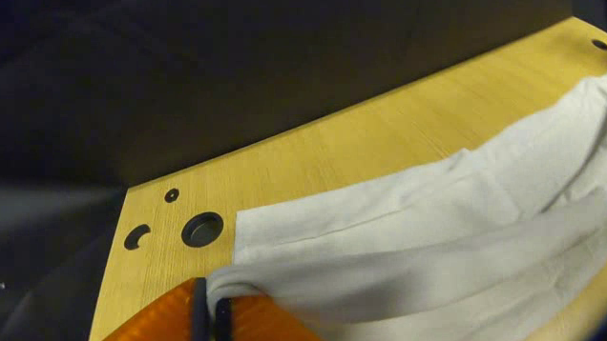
what is distance of the spot at (353, 2) to the camera Answer: It's roughly 273 millimeters from the lens.
Compare the depth of the spot at (33, 159) and the spot at (181, 7). Which is farther? Answer: The spot at (33, 159), by depth.
Length of the straight line joining the spot at (33, 159) and the spot at (353, 2)? Answer: Approximately 448 millimeters.
How far is it from the spot at (460, 172) over to the spot at (181, 7)? Answer: Best guess: 321 millimeters.
